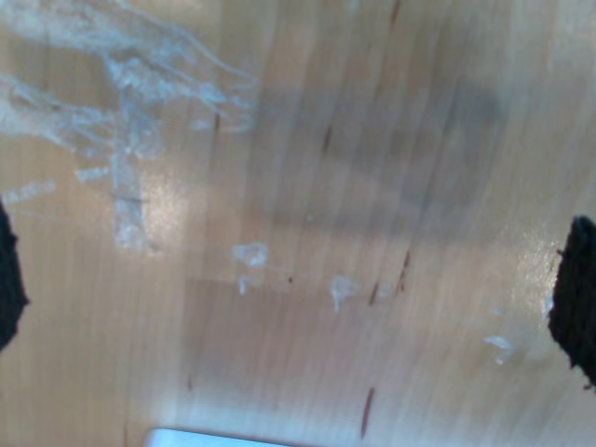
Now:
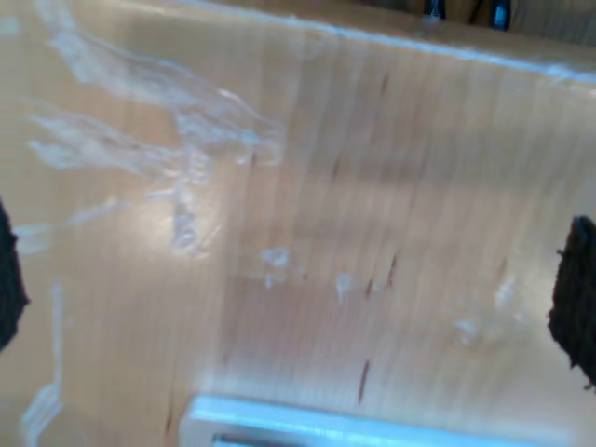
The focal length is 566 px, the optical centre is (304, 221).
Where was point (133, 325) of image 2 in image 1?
[72, 342]
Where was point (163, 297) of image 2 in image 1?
[107, 307]
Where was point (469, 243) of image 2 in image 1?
[507, 235]
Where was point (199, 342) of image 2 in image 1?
[157, 363]
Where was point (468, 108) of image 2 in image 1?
[513, 47]
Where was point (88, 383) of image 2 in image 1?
[23, 412]
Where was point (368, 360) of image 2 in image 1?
[373, 386]
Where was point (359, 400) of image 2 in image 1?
[362, 435]
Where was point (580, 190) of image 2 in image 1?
out of view
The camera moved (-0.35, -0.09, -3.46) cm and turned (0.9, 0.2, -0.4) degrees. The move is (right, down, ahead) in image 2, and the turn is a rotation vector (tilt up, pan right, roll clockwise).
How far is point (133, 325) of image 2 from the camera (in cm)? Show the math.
In image 1: (72, 342)
Lens distortion: small
With the camera's turn undone = (72, 342) rotated by (-0.9, -0.2, 0.4) degrees = (68, 350)
Disparity in x = 68 - 133 = -65 px
Pixels from centre = 68 - 304 = -236 px
Depth = (focal length × move right - pixels from centre × move ahead) / disparity = (566 × (-0.35) - (-236) × (-3.46)) / (-65) = (-198.1 - 816.56) / (-65) = -1014.66 / (-65) = 15.6 cm
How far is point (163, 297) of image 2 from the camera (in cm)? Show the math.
In image 1: (107, 307)
Lens distortion: small
With the camera's turn undone = (107, 307) rotated by (-0.9, -0.2, 0.4) degrees = (104, 315)
Disparity in x = 104 - 163 = -59 px
Pixels from centre = 104 - 304 = -200 px
Depth = (focal length × move right - pixels from centre × move ahead) / disparity = (566 × (-0.35) - (-200) × (-3.46)) / (-59) = (-198.1 - 692) / (-59) = -890.1 / (-59) = 15.1 cm
